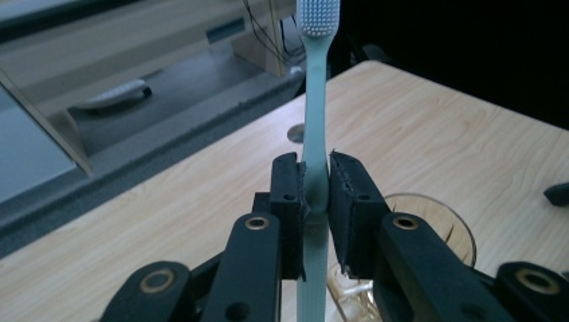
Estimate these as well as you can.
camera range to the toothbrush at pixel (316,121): 4.0in
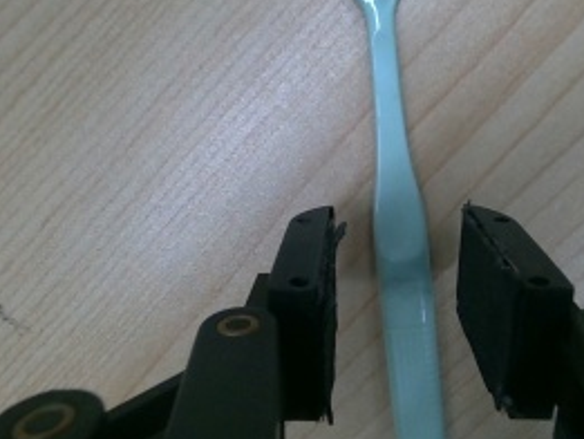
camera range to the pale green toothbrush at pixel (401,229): 4.3in
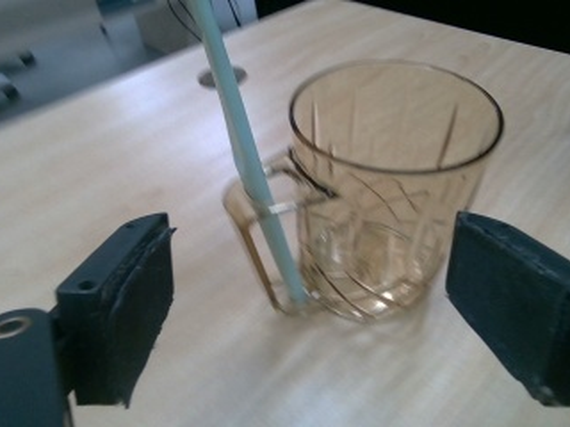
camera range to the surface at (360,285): 7.0in
